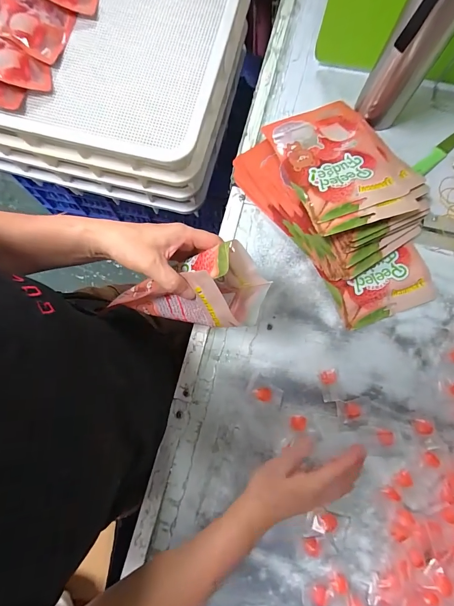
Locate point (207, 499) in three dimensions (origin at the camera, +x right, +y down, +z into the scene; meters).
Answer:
(-0.027, 0.266, 0.429)

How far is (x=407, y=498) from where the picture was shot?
445 mm

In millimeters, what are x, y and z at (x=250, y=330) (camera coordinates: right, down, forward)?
(37, 43, 492)

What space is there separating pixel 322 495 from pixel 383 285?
12.17 inches

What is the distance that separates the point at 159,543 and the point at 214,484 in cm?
10.2

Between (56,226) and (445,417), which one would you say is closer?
(56,226)

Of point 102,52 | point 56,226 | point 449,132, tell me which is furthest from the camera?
point 102,52

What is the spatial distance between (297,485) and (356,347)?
0.704 ft

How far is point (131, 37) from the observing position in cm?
64.6

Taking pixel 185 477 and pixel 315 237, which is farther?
pixel 315 237

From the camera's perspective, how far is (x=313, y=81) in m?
0.587

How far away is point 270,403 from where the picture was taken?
46.0cm

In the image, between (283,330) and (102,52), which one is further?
(102,52)

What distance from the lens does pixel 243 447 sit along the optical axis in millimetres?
449

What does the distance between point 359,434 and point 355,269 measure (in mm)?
243

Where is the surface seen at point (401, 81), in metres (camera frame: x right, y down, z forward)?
(0.262, -0.332, 0.475)

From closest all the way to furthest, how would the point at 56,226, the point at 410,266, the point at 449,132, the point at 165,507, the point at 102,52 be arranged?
the point at 56,226 → the point at 165,507 → the point at 410,266 → the point at 449,132 → the point at 102,52

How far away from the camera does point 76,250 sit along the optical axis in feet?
1.185

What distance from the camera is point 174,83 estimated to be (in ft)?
2.032

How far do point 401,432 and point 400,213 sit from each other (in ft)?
1.037

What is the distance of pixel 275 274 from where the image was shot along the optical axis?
51.1cm

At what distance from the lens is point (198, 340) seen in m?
0.484

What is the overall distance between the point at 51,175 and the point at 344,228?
0.650 m
